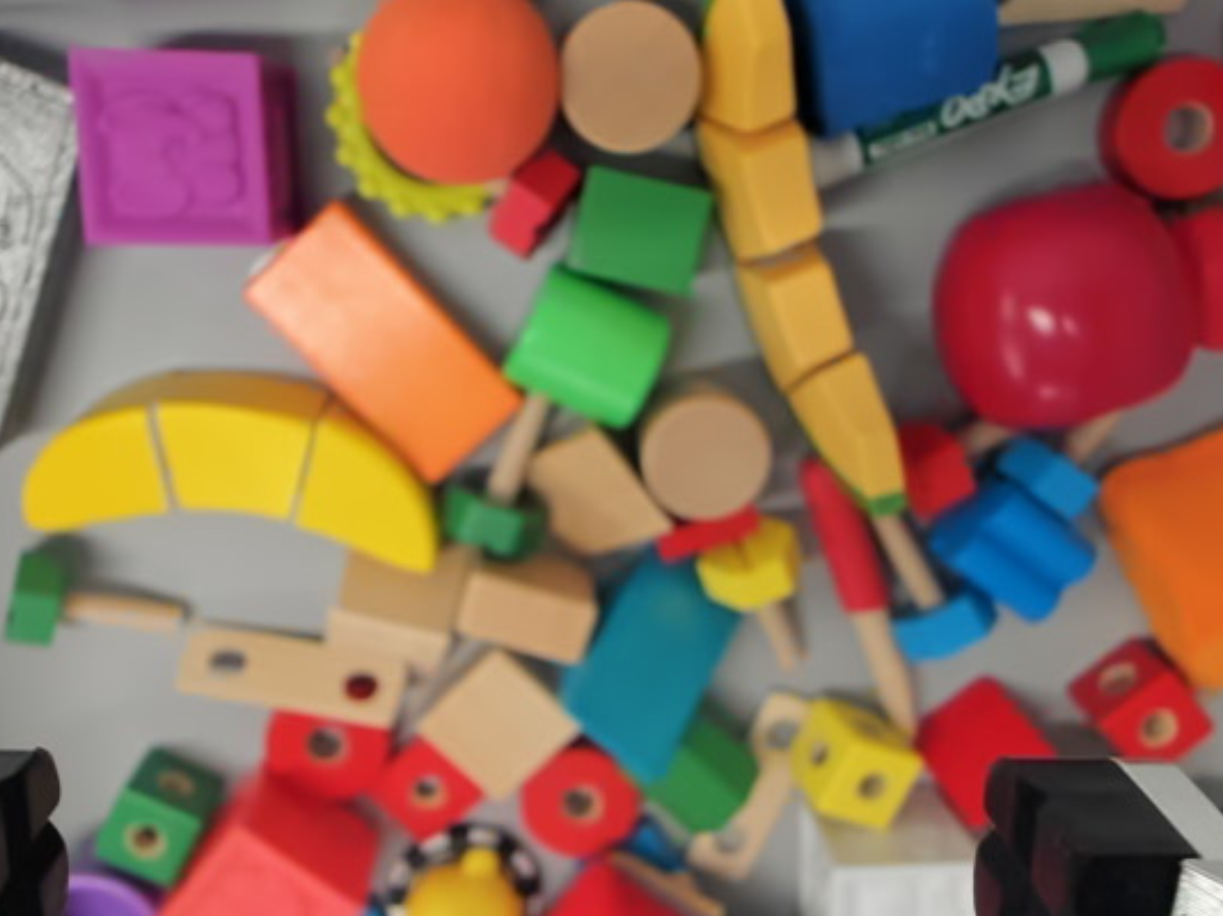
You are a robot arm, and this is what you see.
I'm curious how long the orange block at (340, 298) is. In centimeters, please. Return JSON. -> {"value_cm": 9.1}
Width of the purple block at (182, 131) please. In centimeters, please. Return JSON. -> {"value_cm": 6.1}
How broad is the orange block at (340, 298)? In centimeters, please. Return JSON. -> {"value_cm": 4.6}
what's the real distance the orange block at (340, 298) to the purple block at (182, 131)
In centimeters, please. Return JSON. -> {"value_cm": 7.1}
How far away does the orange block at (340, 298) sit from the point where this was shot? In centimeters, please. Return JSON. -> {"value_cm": 38.8}
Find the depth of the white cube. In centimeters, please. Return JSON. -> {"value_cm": 41.7}
